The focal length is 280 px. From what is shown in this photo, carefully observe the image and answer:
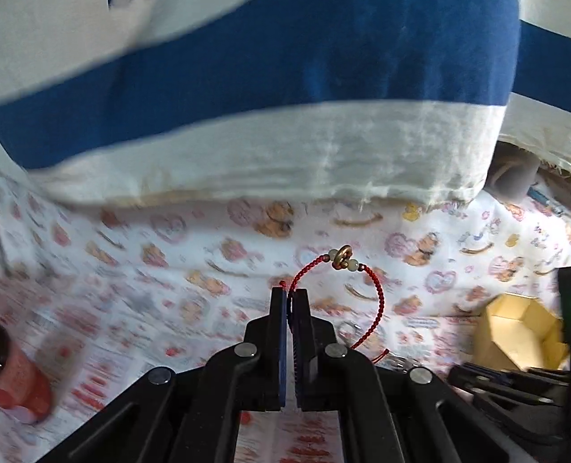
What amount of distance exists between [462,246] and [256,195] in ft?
0.665

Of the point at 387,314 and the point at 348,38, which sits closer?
the point at 348,38

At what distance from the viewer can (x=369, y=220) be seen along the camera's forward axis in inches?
8.40

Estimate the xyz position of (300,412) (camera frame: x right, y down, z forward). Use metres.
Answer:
(0.011, 0.137, 0.175)

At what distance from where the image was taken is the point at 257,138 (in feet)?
0.391

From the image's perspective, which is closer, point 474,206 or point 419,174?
point 419,174

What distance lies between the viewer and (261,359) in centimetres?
7.8

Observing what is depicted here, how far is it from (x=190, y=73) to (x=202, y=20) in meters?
0.035

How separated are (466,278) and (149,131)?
31.0 cm

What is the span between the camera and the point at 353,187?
0.397 feet

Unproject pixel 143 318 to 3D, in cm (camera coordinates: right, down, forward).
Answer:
(-13.6, 8.4, 22.9)

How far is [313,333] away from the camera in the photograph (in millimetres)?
89

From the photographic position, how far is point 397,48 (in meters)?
0.082

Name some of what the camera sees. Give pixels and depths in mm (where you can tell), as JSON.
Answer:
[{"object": "striped cloth", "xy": [241, 60], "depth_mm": 108}, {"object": "red cord bracelet", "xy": [376, 289]}]

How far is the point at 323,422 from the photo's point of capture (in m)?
0.170

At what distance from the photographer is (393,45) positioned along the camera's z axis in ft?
0.268

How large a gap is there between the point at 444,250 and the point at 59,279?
17.32 inches
